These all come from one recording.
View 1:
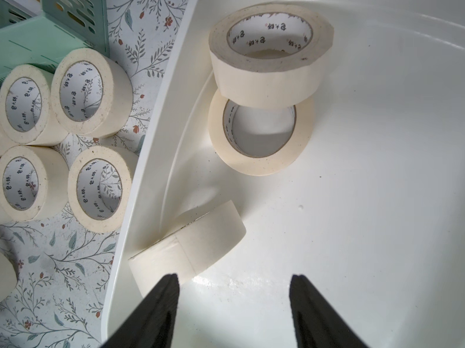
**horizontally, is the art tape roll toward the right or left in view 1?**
left

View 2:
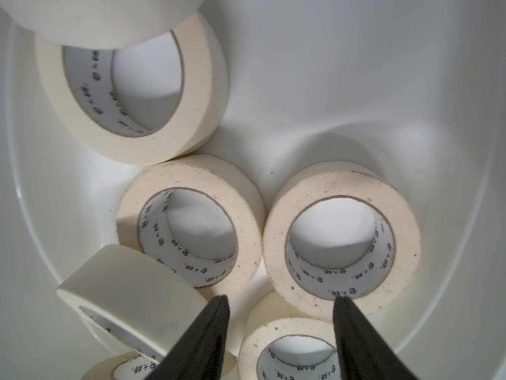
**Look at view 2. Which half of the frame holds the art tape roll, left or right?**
right

